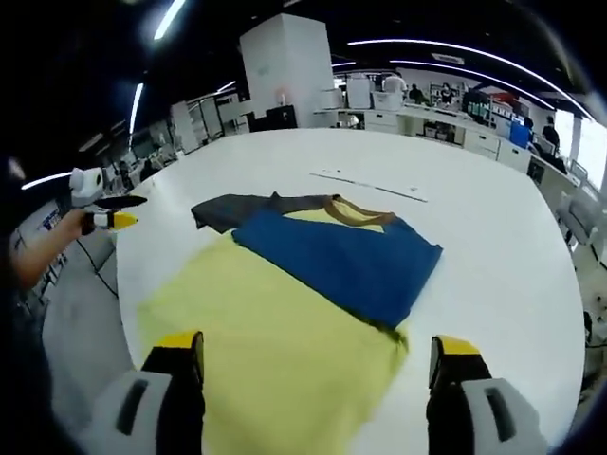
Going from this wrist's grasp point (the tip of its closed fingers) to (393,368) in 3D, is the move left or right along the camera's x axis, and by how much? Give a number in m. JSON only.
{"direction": "right", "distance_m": 0.068}

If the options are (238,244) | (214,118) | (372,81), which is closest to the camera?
(238,244)

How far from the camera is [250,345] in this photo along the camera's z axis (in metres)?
0.198

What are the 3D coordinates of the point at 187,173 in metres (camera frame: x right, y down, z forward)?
(-0.628, -0.346, 0.815)

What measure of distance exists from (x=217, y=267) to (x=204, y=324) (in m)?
0.102

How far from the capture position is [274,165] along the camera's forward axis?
0.623m

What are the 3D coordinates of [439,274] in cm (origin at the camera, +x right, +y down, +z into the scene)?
(17.3, 4.3, 23.3)

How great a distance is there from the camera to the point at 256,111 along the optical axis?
8.356ft

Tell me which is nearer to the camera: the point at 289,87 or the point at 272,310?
the point at 272,310

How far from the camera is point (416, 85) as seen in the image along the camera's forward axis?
3435mm

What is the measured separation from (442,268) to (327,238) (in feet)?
0.589

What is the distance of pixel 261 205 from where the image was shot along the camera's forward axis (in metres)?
0.417

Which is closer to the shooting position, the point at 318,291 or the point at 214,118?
the point at 318,291

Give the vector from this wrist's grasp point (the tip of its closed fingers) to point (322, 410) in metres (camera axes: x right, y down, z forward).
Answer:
(-0.002, 0.101, 0.010)

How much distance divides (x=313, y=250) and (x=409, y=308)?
155 millimetres

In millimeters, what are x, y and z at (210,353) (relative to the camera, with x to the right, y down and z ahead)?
(-123, 132, 191)

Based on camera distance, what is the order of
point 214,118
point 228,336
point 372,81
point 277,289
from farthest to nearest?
point 214,118 → point 372,81 → point 277,289 → point 228,336

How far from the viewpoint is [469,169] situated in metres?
0.478

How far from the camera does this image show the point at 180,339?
0.259 ft

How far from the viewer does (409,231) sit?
298 mm

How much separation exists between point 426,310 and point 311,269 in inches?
6.20

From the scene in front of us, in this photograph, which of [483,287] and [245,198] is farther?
[245,198]

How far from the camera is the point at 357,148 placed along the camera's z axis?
65.9 centimetres

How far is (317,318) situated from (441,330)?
146mm

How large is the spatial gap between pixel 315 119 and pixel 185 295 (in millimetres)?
2830

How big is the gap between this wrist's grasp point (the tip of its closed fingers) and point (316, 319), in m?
0.092

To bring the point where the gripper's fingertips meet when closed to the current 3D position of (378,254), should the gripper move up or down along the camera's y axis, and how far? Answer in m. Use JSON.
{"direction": "up", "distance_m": 0.039}
